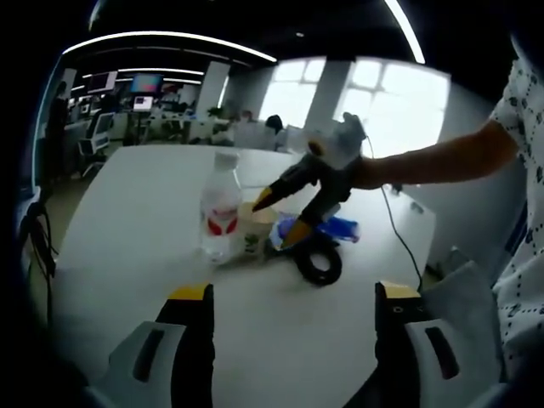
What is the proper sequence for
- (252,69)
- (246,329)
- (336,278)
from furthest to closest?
(252,69), (336,278), (246,329)

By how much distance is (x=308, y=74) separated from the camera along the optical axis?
294.2 cm

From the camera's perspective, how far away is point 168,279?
209mm

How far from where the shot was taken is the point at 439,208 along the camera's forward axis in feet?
5.717

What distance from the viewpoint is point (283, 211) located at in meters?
0.508

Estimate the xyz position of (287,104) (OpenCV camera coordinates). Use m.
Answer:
(-0.039, -2.251, 3.432)

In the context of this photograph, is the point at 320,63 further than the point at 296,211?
Yes

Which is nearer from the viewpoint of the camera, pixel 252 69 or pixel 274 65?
pixel 274 65

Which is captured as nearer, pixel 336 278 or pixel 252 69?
pixel 336 278

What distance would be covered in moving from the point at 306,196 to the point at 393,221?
0.426 meters

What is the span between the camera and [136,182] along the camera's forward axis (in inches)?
15.33

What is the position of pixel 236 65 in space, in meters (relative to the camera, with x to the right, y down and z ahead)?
(-1.733, -4.702, 4.335)

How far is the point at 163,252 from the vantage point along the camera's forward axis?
245 mm

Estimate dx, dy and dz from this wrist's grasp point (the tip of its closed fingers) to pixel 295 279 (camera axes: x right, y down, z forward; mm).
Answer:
(13, 71, 174)

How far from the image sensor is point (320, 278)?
306mm

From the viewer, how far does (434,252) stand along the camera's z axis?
1789mm

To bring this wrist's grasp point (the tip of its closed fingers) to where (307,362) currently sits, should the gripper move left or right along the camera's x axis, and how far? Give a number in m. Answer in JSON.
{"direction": "right", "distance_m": 0.025}

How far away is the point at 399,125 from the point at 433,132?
52.3cm

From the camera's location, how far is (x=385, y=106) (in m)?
2.093

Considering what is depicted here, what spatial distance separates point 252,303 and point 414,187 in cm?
250.6

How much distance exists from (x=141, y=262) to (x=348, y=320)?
0.345m

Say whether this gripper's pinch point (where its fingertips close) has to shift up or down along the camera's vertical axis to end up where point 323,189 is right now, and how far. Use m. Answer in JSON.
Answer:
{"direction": "up", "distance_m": 0.079}

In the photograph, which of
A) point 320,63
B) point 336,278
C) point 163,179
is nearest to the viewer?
point 336,278

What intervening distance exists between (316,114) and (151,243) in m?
3.298

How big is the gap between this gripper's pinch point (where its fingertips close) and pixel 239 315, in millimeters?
138

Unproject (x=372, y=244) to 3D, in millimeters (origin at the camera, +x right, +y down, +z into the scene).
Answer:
(246, 104, 487)

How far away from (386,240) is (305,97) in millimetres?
3468
